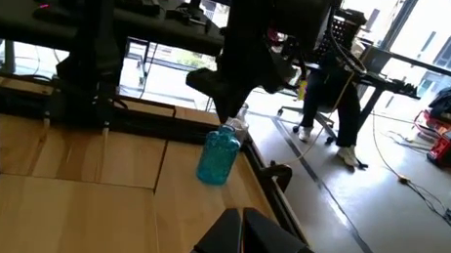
Estimate the blue vase's real width, not how big it looks in the image.
A. 6.0 centimetres
B. 10.5 centimetres
C. 3.4 centimetres
A. 6.0 centimetres
Give the true size of the blue vase along its longest axis.
A. 18.9 centimetres
B. 6.6 centimetres
C. 11.2 centimetres
C. 11.2 centimetres
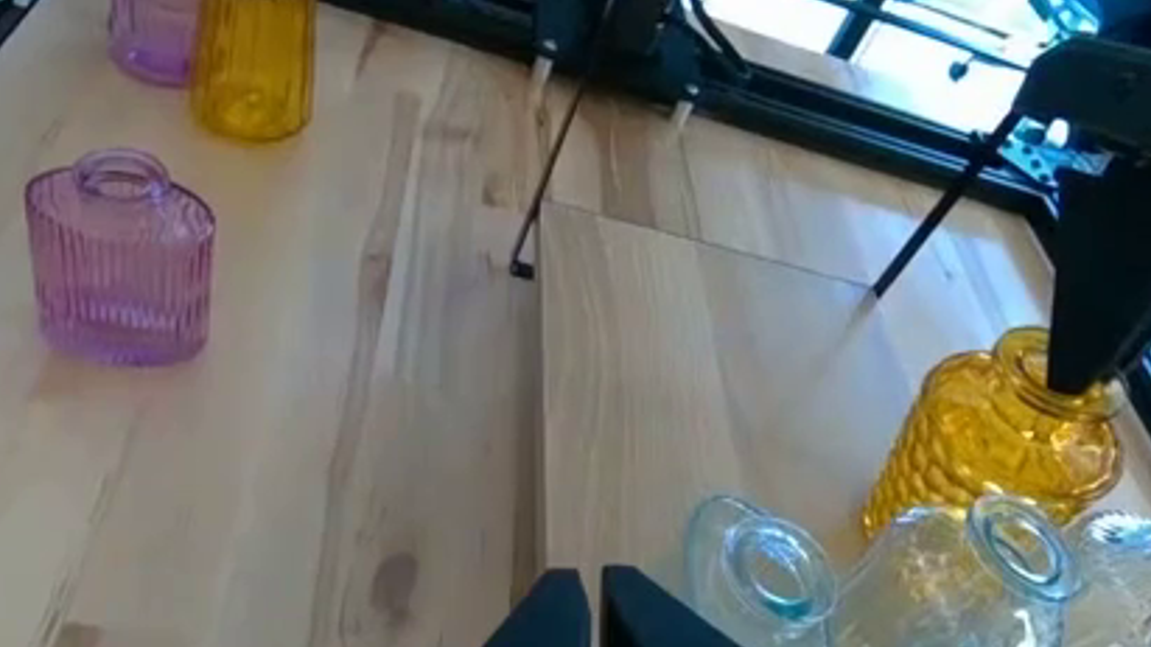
Estimate the ribbed pink vase seen at 116,222's real width, not how big it looks in the image.
A. 11.3 centimetres
B. 6.6 centimetres
B. 6.6 centimetres
